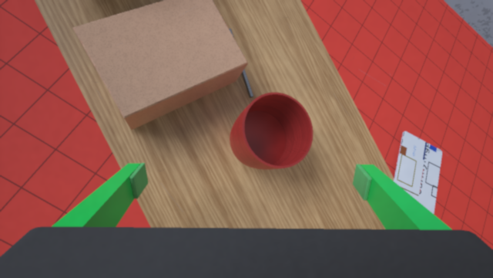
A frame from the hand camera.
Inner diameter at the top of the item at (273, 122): 2 inches
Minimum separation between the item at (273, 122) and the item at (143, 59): 1 inch
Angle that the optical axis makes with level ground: 70 deg
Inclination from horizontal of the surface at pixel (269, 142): 0 deg
